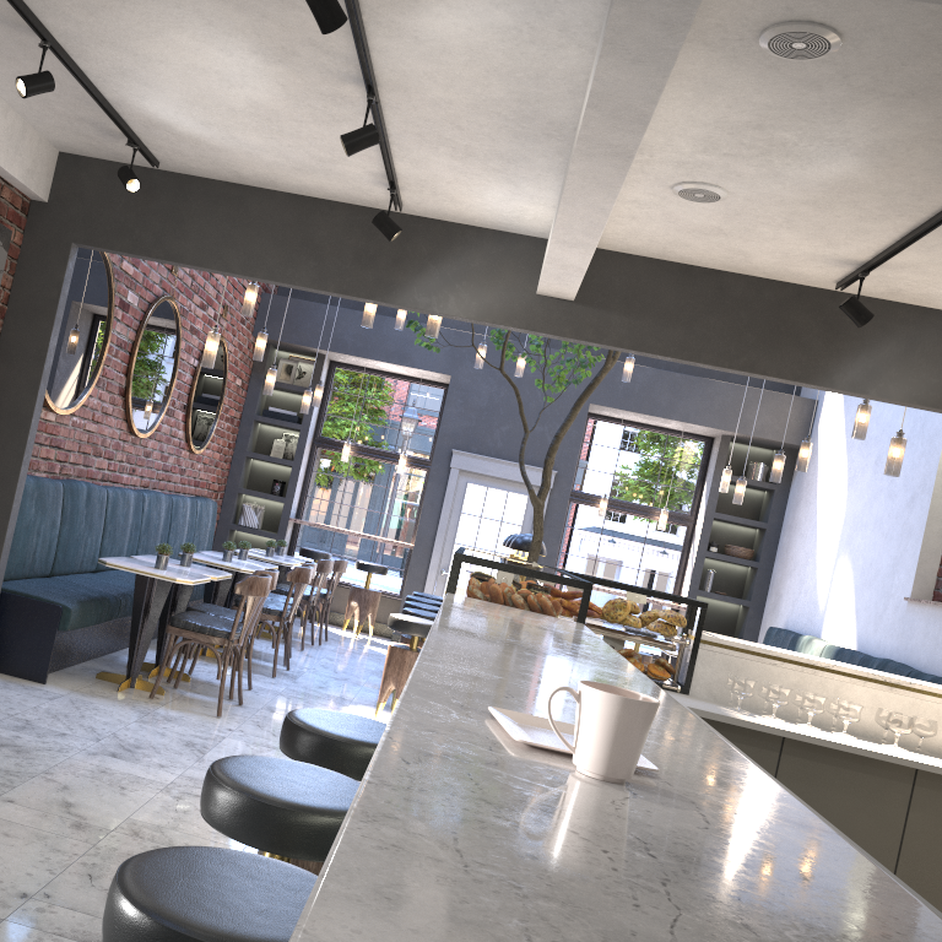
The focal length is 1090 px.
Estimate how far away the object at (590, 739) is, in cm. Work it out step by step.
Endpoints: (490, 707), (643, 746)
Physical size ≈ 19.0 cm
Apparent size = √((643 - 490)² + (746 - 707)²) = 158 px
Distance from the camera = focal length · physical size / apparent size = 1090 · 19.0 / 158 = 131.1 cm
